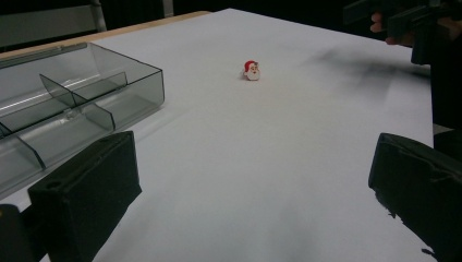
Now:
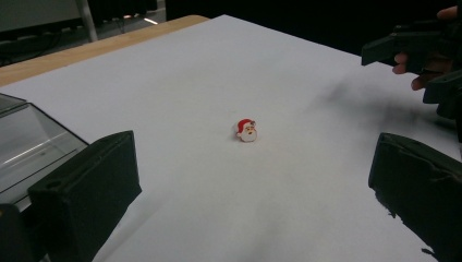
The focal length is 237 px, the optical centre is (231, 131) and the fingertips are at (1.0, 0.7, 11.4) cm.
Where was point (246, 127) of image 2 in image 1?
[251, 67]
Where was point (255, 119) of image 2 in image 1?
[258, 61]
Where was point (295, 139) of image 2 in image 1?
[292, 80]
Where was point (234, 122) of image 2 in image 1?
[241, 65]
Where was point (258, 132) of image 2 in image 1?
[261, 76]
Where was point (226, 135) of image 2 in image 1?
[234, 77]
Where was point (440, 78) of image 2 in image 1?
[398, 15]
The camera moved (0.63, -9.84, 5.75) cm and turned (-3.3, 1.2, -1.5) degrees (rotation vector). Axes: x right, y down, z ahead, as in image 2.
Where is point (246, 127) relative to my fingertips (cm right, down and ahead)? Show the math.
Same point in image 1: (251, 67)
Lens distortion: small
With the camera's turn undone = (251, 67) rotated by (3.3, -1.2, 1.5) degrees = (248, 53)
Shift in y = 53 − 127 = -74 px
Pixels from centre = 53 − 131 = -78 px
Depth = (focal length × move down − pixels from centre × move ahead) / shift = (237 × (-9.84) − (-78) × 5.75) / (-74) = (-2332.08 − (-448.5)) / (-74) = -1883.58 / (-74) = 25.5 cm
Right of the camera = (x − centre x) × depth / focal length = (246 − 231) × 25.5 / 237 = 1.6 cm
Down from the camera = (y − centre y) × depth / focal length = (127 − 131) × 25.5 / 237 = -0.4 cm
Offset = (right, down, depth) − fingertips = (1.6, -0.4, 25.5) − (1.0, 0.7, 11.4) = (0.6, -1.1, 14.1) cm
Would closing now pinch that exact spot? no
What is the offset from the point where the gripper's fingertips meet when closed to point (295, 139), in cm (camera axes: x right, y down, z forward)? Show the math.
Same point in image 1: (292, 80)
Lens distortion: small
With the camera's turn undone = (292, 80) rotated by (3.3, -1.2, 1.5) degrees = (289, 67)
Shift in y = 67 − 139 = -72 px
Pixels from centre = 67 − 131 = -64 px
Depth = (focal length × move down − pixels from centre × move ahead) / shift = (237 × (-9.84) − (-64) × 5.75) / (-72) = (-2332.08 − (-368)) / (-72) = -1964.08 / (-72) = 27.3 cm
Right of the camera = (x − centre x) × depth / focal length = (295 − 231) × 27.3 / 237 = 7.4 cm
Down from the camera = (y − centre y) × depth / focal length = (139 − 131) × 27.3 / 237 = 0.9 cm
Offset = (right, down, depth) − fingertips = (7.4, 0.9, 27.3) − (1.0, 0.7, 11.4) = (6.4, 0.2, 15.9) cm
Would closing now pinch that exact spot? no
